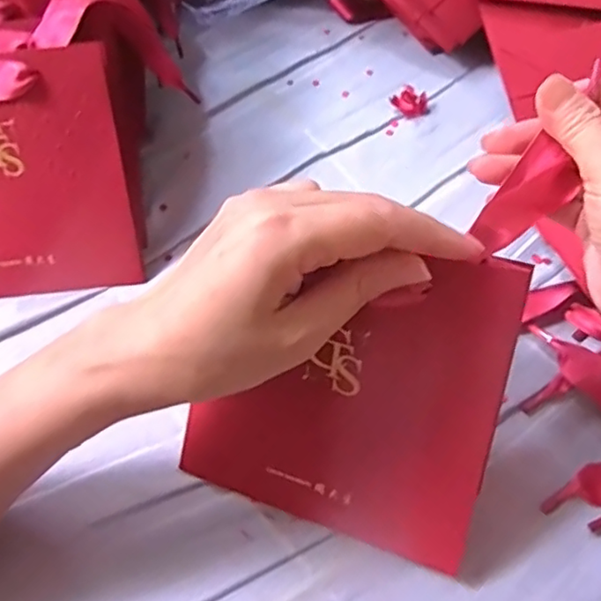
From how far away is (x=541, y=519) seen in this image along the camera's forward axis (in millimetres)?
286

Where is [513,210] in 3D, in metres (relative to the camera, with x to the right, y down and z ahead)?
(0.089, -0.038, 0.247)

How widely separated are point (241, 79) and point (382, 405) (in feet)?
1.014

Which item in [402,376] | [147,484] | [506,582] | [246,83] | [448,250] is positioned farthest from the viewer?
[246,83]

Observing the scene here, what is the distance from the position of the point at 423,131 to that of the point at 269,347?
10.71 inches

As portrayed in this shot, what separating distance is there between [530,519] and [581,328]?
11.1cm

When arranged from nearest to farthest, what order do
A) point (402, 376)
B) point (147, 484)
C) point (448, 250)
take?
1. point (448, 250)
2. point (402, 376)
3. point (147, 484)

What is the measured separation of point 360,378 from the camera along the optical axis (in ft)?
0.828

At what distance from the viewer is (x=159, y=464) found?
1.023 feet

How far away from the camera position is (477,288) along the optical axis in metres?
0.233

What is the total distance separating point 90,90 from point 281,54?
202mm

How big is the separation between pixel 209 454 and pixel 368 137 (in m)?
0.245

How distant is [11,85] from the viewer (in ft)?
1.058

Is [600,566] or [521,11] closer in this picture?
[600,566]

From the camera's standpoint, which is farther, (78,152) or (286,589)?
(78,152)

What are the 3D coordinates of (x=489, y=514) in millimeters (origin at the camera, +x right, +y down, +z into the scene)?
(89, 100, 289)

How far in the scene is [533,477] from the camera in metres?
0.296

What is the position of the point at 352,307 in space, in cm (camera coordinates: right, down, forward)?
(1.9, 0.2, 21.8)

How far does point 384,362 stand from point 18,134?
244 millimetres

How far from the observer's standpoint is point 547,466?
300mm

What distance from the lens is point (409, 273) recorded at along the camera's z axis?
0.218 m

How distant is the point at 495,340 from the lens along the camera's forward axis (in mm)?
238

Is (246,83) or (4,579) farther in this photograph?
(246,83)
